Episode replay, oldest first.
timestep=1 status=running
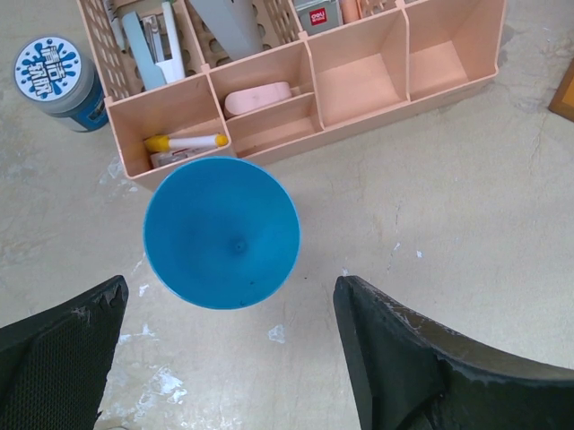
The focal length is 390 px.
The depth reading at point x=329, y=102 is 14.1 inches.
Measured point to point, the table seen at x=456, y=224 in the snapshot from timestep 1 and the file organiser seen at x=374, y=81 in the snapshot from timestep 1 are 6.1 inches apart.
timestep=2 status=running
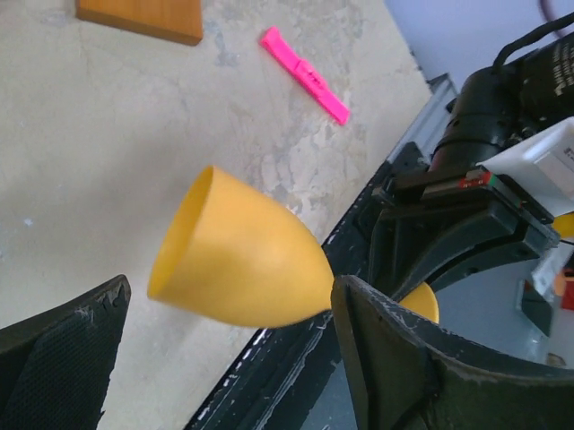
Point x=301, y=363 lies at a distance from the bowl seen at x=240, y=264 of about 11.6 inches.
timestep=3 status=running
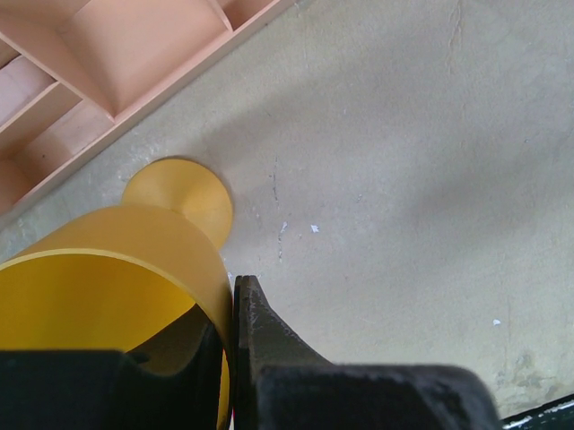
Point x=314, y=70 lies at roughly 9.6 inches from the camera.
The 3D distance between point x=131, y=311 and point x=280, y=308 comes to 5.9 inches.
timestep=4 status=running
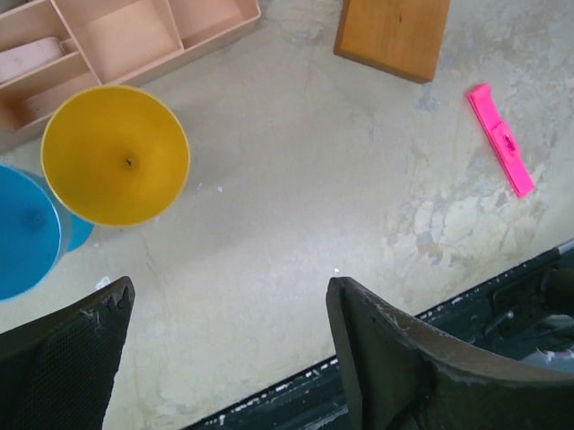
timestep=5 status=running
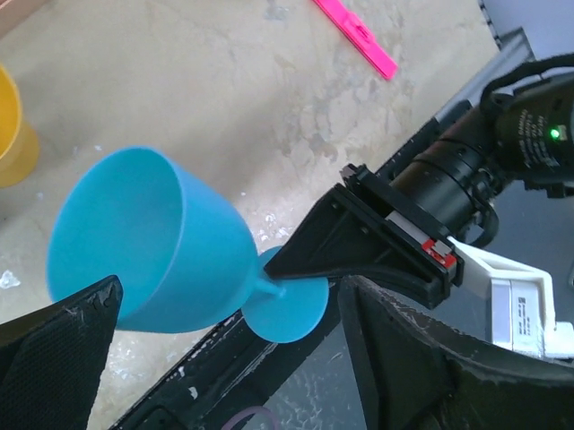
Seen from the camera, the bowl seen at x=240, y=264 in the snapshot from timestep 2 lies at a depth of 7.4 inches.
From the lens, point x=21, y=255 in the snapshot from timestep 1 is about 14.1 inches away.
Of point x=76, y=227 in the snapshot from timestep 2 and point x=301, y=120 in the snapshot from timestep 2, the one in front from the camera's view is point x=76, y=227 in the snapshot from timestep 2.
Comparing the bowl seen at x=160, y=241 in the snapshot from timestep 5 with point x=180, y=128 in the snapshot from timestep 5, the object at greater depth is point x=180, y=128 in the snapshot from timestep 5.
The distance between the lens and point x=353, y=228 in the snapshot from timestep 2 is 20.8 inches.
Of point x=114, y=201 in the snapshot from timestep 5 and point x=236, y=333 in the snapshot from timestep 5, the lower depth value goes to point x=114, y=201 in the snapshot from timestep 5.
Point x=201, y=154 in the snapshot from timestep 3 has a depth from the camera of 10.0 inches.
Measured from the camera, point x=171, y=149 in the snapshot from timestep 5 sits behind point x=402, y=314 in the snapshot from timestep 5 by 12.0 inches.
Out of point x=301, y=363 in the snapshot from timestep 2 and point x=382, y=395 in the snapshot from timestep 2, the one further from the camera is point x=301, y=363 in the snapshot from timestep 2.
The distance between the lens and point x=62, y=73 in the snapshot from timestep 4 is 12.5 inches.
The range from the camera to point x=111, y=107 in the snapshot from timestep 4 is 9.4 inches.
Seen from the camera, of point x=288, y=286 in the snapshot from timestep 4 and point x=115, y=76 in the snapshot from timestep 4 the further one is point x=288, y=286 in the snapshot from timestep 4.
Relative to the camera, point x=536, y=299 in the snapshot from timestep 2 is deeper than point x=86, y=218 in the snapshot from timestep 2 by 19.7 inches.
